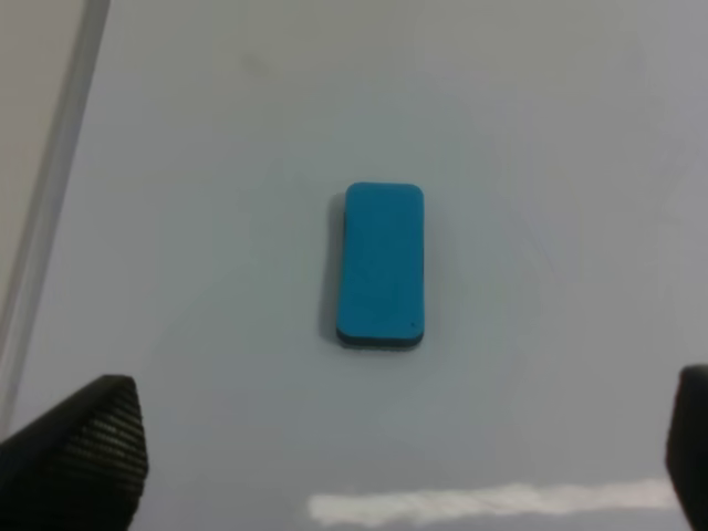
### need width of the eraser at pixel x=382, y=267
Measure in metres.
About 0.046 metres.

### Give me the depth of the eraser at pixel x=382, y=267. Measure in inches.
The depth is 14.7 inches.

